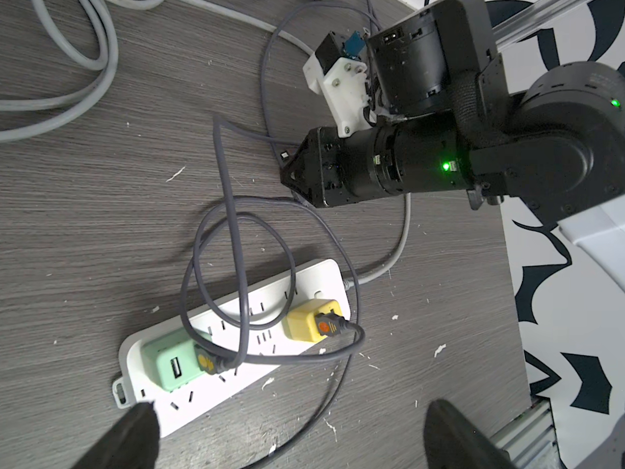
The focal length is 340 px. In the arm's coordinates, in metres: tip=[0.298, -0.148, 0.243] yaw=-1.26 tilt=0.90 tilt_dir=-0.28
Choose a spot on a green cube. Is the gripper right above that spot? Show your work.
Green cube: at (171, 367)
Spot straight below the gripper: (131, 359)
Error right in the picture ≈ 0.016 m
Error up in the picture ≈ -0.002 m
Picture right, in the arm's axes = (cos(yaw), sin(yaw)) = (cos(-1.26), sin(-1.26)) = (0.306, -0.952)
Picture up, in the arm's axes = (-sin(yaw), cos(yaw)) = (0.952, 0.306)
Move = error right × picture right + error up × picture up = 0.016 × (0.306, -0.952) + (-0.002) × (0.952, 0.306) = (0.003, -0.016) m
New position = tip + move = (0.298, -0.148) + (0.003, -0.016) = (0.301, -0.164) m
Distance to move = √(0.003² + (-0.016)²) = 0.016 m
Lined up (within 0.02 m)? 0.016 < 0.02, so yes
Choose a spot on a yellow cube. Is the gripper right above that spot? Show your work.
Yellow cube: at (308, 328)
Spot straight below the gripper: (131, 359)
Error right in the picture ≈ 0.135 m
Error up in the picture ≈ 0.020 m
Picture right, in the arm's axes = (cos(yaw), sin(yaw)) = (cos(-1.26), sin(-1.26)) = (0.306, -0.952)
Picture up, in the arm's axes = (-sin(yaw), cos(yaw)) = (0.952, 0.306)
Move = error right × picture right + error up × picture up = 0.135 × (0.306, -0.952) + 0.020 × (0.952, 0.306) = (0.060, -0.122) m
New position = tip + move = (0.298, -0.148) + (0.060, -0.122) = (0.358, -0.270) m
Distance to move = √(0.060² + (-0.122)²) = 0.136 m
Lined up (within 0.02 m)? 0.136 ≥ 0.02, so no
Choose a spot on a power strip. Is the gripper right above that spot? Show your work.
Power strip: at (316, 274)
Spot straight below the gripper: (131, 359)
Error right in the picture ≈ 0.178 m
Error up in the picture ≈ 0.070 m
Picture right, in the arm's axes = (cos(yaw), sin(yaw)) = (cos(-1.26), sin(-1.26)) = (0.306, -0.952)
Picture up, in the arm's axes = (-sin(yaw), cos(yaw)) = (0.952, 0.306)
Move = error right × picture right + error up × picture up = 0.178 × (0.306, -0.952) + 0.070 × (0.952, 0.306) = (0.121, -0.148) m
New position = tip + move = (0.298, -0.148) + (0.121, -0.148) = (0.419, -0.296) m
Distance to move = √(0.121² + (-0.148)²) = 0.191 m
Lined up (within 0.02 m)? 0.191 ≥ 0.02, so no
